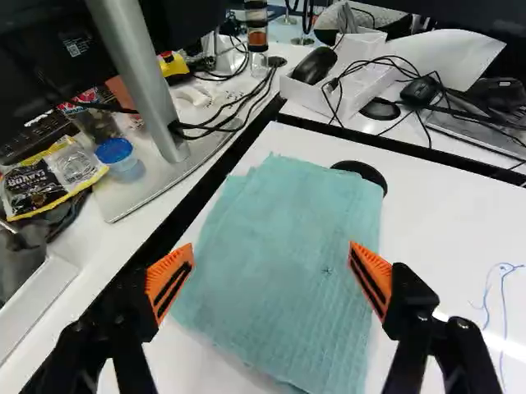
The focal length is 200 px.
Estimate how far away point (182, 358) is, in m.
0.174
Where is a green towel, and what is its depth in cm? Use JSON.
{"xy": [271, 290], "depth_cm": 18.8}
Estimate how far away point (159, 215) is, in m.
0.321
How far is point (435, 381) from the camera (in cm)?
16.4
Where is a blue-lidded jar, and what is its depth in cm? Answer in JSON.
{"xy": [113, 152], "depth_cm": 34.7}
